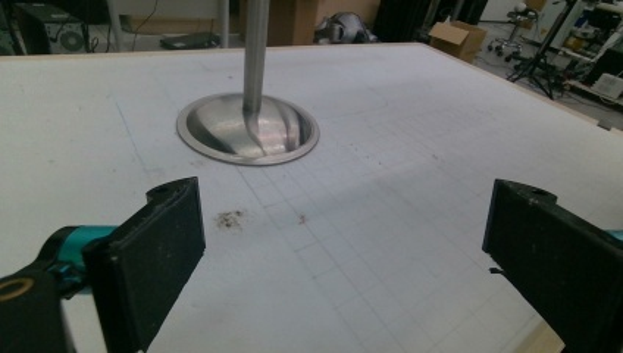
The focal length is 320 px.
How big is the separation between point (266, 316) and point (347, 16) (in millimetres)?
2581

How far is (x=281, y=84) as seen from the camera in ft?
1.464

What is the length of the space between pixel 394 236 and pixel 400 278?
0.039 m

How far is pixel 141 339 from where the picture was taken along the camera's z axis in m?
0.062

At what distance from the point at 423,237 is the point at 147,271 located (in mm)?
231

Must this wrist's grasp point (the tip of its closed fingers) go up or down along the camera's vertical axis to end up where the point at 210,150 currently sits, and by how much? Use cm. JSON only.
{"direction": "up", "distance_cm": 3.1}

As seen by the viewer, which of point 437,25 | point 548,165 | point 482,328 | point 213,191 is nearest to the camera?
point 482,328

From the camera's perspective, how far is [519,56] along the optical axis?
3180mm

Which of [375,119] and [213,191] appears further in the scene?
[375,119]

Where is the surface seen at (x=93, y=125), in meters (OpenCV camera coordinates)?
(-0.207, -0.048, 0.300)

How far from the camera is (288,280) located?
207 millimetres

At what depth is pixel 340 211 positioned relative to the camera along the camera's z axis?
265 mm

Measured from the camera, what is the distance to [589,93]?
275.4 centimetres

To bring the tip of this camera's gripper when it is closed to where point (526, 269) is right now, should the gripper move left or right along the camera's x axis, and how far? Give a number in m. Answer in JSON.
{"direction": "right", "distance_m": 0.039}

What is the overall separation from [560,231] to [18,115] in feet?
1.318

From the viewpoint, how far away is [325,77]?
1.620 ft

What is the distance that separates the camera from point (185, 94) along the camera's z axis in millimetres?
378

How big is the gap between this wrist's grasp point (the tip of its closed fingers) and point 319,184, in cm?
17.4

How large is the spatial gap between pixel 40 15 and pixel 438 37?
2439mm

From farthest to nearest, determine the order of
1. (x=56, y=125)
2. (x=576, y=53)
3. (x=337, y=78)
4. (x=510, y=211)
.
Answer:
1. (x=576, y=53)
2. (x=337, y=78)
3. (x=56, y=125)
4. (x=510, y=211)

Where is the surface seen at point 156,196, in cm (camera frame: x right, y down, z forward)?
(-3.7, 0.5, 7.6)

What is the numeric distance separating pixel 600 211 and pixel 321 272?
319 mm

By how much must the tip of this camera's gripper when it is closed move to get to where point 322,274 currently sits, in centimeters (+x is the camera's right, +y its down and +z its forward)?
(-0.2, 5.8, 10.1)

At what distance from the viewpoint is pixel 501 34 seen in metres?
3.474

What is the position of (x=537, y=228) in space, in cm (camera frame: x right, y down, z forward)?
(4.8, 1.1, 6.7)

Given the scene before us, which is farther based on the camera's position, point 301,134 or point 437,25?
point 437,25

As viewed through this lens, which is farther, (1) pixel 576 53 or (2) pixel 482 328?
(1) pixel 576 53
